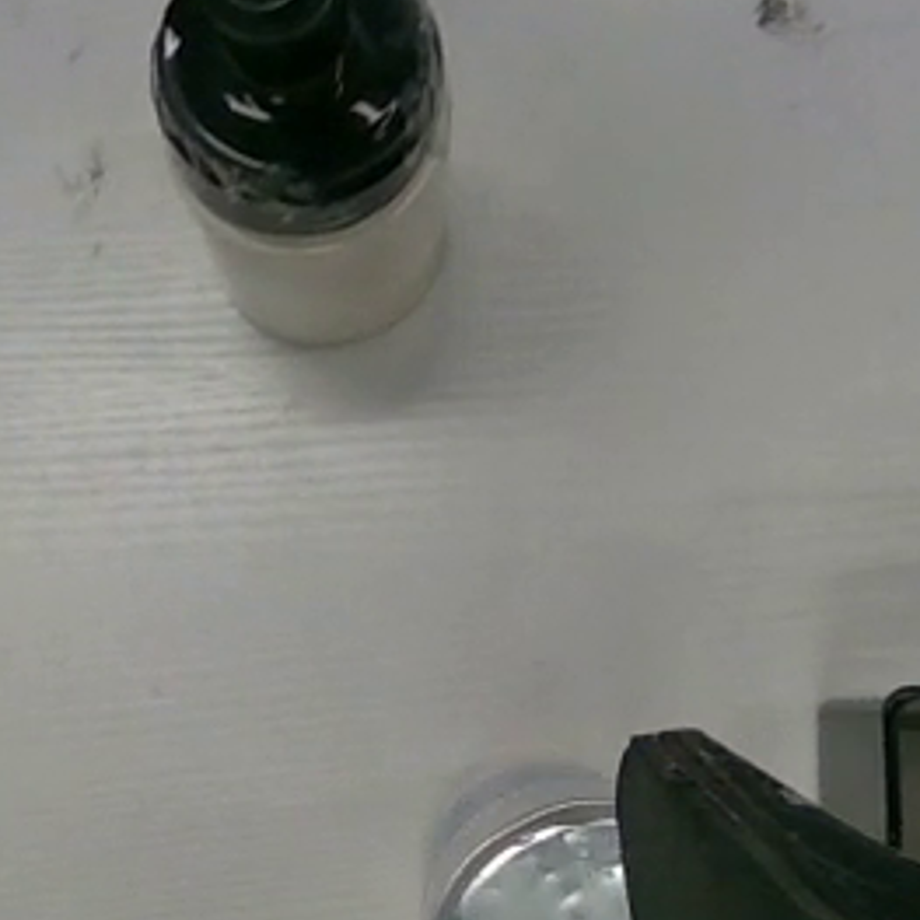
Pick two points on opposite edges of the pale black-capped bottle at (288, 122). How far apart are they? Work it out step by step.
True size ≈ 5.7 cm
Edge pixels: (159, 122), (446, 122)
Apparent size = 446 - 159 = 287 px
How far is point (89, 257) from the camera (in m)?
0.38
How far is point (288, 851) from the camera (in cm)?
36.1
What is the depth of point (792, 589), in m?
0.36
